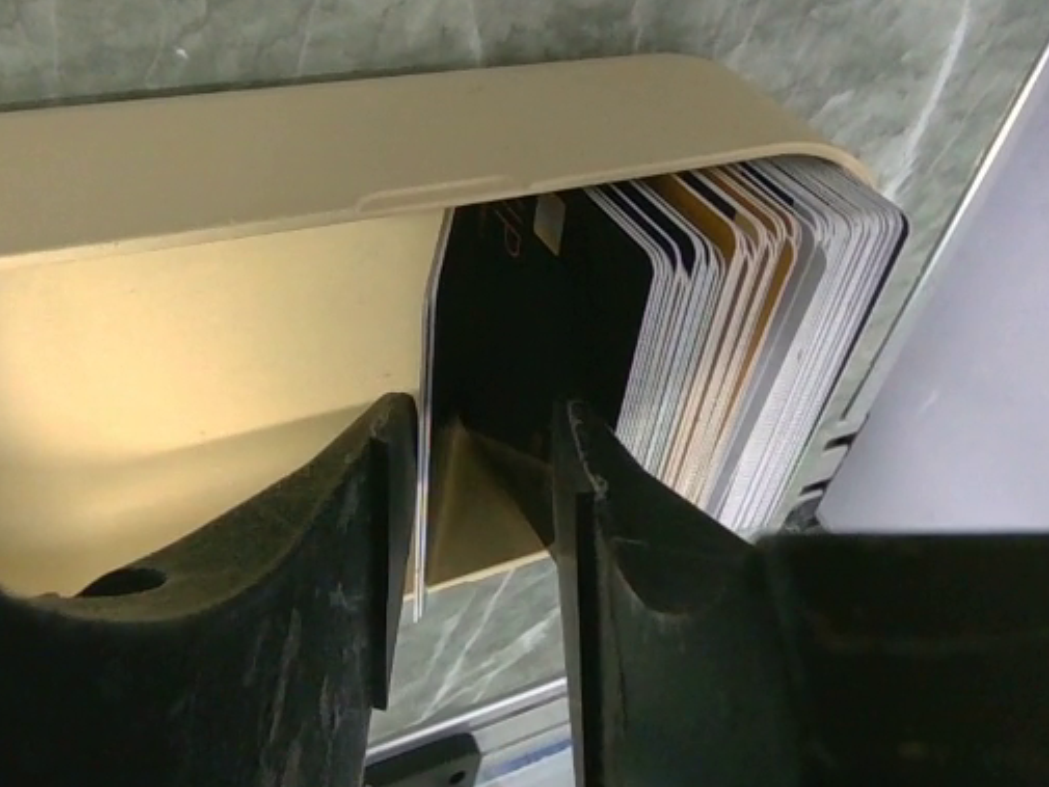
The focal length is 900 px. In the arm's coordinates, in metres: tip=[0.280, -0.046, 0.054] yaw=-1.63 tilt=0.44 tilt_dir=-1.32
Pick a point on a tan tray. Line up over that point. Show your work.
Tan tray: at (77, 316)
Spot straight below the gripper: (396, 255)
Gap right in the image ≈ -0.058 m
Gap up in the image ≈ 0.007 m, ignoring height (the point only appears below the landing spot because of the viewpoint)
Image right, in the arm's axes = (cos(yaw), sin(yaw)) = (cos(-1.63), sin(-1.63)) = (-0.059, -0.998)
Image up, in the arm's axes = (-sin(yaw), cos(yaw)) = (0.998, -0.059)
Move = gap right × image right + gap up × image up = -0.058 × (-0.059, -0.998) + 0.007 × (0.998, -0.059) = (0.010, 0.057) m
Target = tip + move = (0.280, -0.046) + (0.010, 0.057) = (0.290, 0.011) m
Length of the move = √(0.010² + 0.057²) = 0.058 m
Lined up to begin with (within 0.02 m)? 0.058 ≥ 0.02, so no
